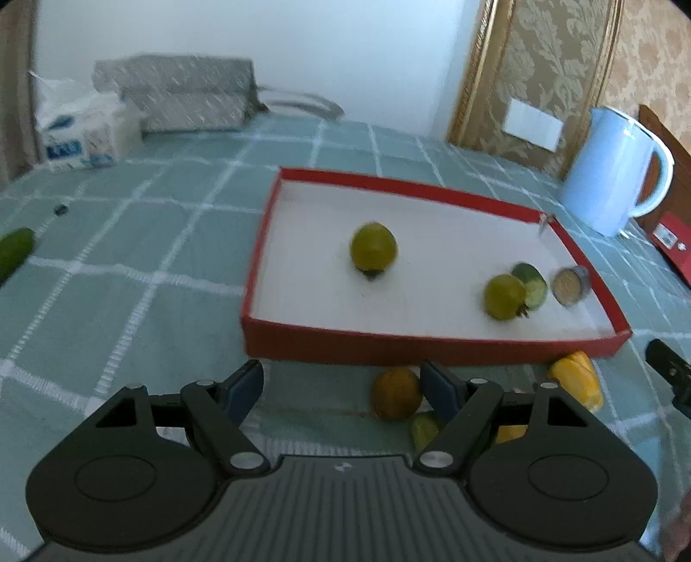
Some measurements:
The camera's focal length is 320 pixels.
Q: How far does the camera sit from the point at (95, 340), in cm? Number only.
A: 15.7
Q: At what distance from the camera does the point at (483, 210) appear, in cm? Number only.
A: 32.8
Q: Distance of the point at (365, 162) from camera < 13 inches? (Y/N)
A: N
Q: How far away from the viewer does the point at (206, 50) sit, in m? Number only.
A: 0.561
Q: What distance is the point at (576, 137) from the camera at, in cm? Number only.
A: 62.2
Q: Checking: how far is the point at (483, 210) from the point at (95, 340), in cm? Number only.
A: 37.3
